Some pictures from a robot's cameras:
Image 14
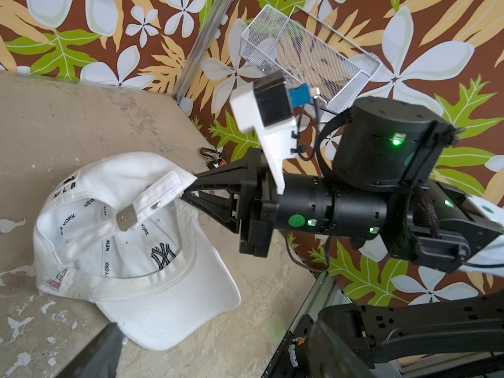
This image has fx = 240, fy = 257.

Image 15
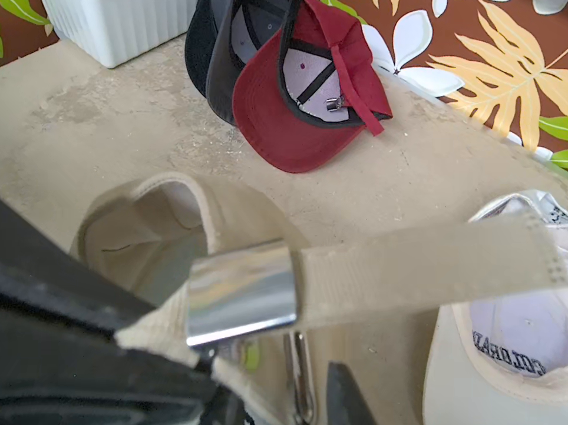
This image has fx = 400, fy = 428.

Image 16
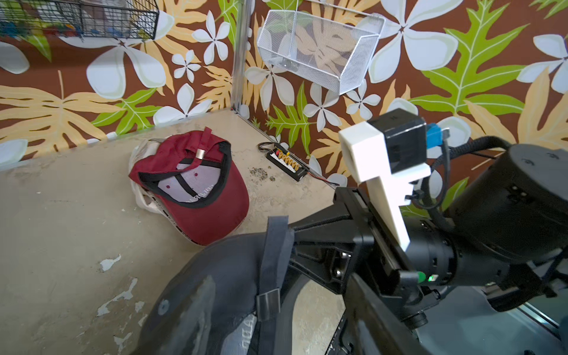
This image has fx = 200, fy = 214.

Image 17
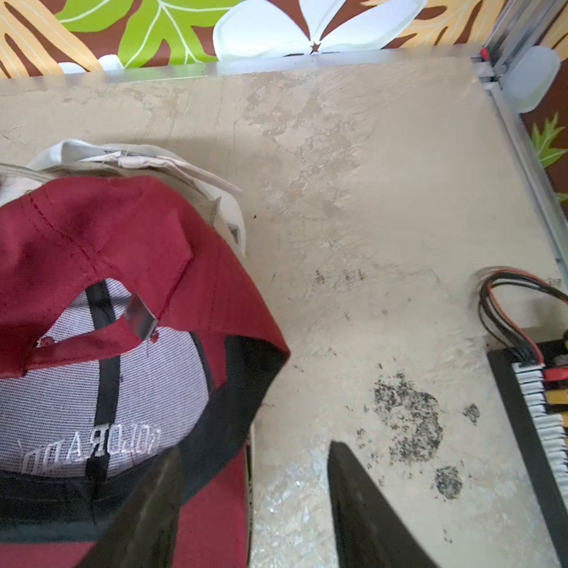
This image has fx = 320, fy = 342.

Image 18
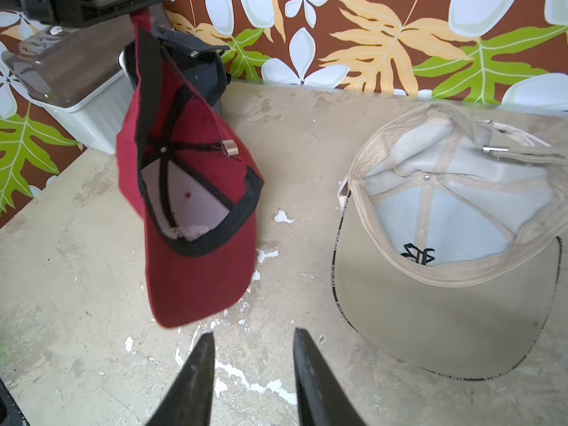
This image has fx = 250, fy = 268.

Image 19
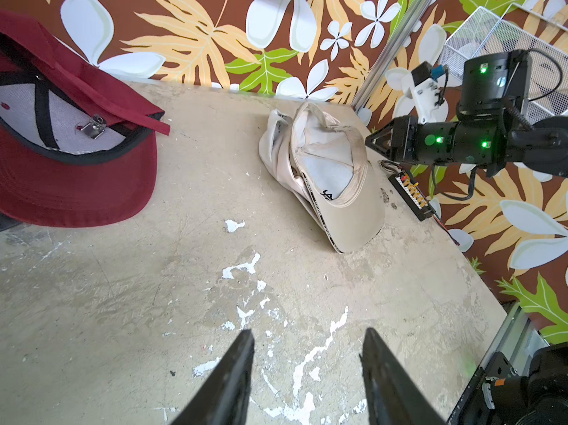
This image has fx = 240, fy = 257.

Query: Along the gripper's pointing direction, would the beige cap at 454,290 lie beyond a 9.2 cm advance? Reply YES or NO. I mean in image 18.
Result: YES
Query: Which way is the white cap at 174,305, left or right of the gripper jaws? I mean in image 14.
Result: Left
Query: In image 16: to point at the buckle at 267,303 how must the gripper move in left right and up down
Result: 1 cm left; 6 cm down
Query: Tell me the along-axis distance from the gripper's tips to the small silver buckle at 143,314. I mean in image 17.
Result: 7 cm
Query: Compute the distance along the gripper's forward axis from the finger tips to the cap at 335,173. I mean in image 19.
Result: 41 cm
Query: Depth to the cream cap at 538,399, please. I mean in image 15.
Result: 35 cm
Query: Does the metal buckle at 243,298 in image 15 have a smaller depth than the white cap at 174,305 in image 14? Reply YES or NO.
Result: YES
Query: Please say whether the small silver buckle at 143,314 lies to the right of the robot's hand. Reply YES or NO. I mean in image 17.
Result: NO
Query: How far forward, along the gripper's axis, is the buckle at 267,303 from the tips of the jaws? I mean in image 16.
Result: 3 cm
